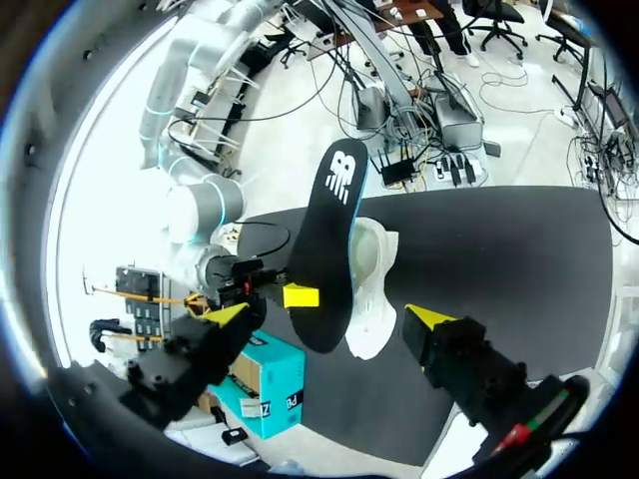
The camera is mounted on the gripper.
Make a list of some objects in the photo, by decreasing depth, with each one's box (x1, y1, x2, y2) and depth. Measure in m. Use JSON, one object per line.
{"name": "power strip", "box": [434, 160, 483, 184], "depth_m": 0.955}
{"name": "teal cardboard box", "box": [209, 330, 306, 439], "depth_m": 0.386}

